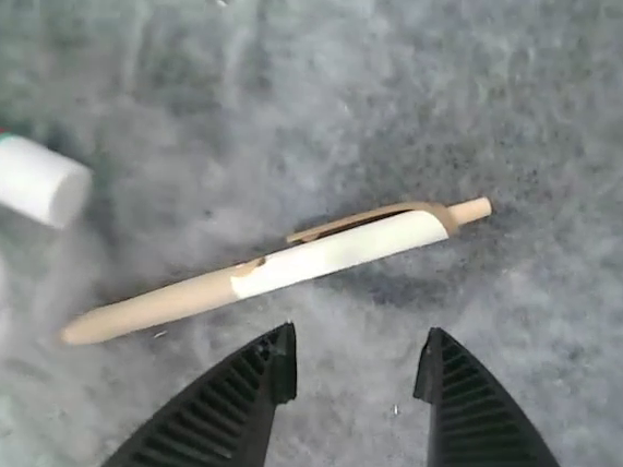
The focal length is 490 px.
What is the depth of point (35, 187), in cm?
14.7
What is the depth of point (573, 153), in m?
0.140
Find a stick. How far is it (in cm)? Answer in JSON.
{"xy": [27, 180], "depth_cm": 14.7}
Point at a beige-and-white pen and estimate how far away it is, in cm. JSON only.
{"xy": [285, 265], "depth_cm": 15.3}
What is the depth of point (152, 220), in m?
0.162
